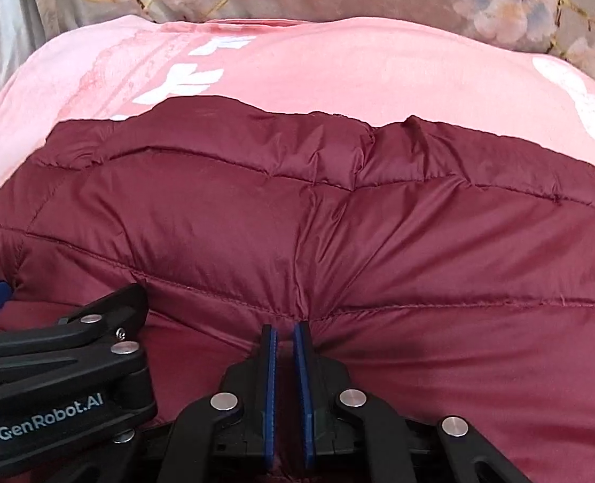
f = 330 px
How far is the spot at column 94, row 315 from me, looking through this camera? Measure in cm. No need to be exact. Tell me briefly. Relative to the camera, the spot at column 94, row 315 sits at a depth of 9cm.
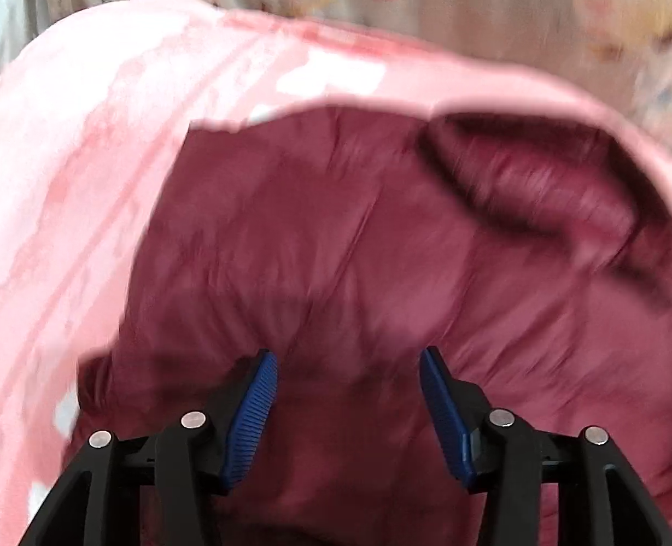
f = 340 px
How far is the spot at column 213, row 263 from me, looking through this camera? Measure in cm. No need to be exact. Tell me briefly. Relative to the camera, the spot at column 213, row 263 sits at a depth of 17cm.
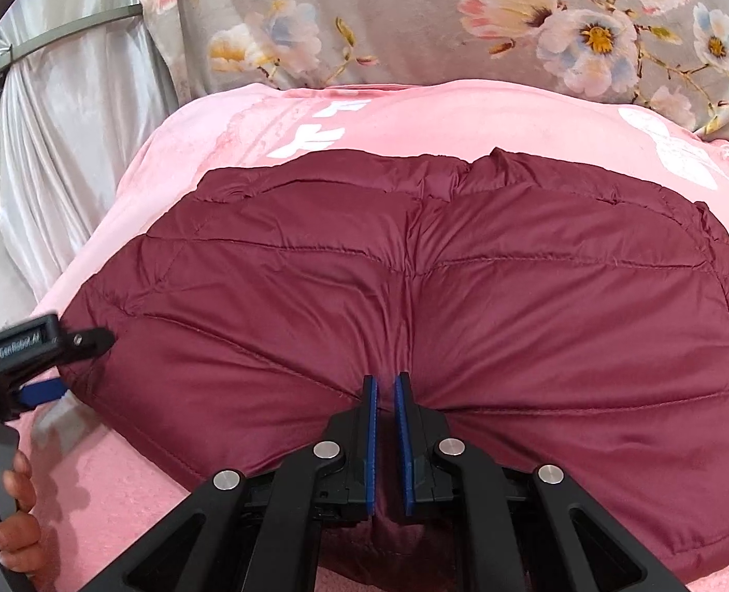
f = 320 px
How far is the spot at column 328, row 163 from me, looking through this camera? Measure in cm. No need to be exact. Tell me briefly. Relative to the camera, the spot at column 328, row 163 sits at a depth of 23cm.
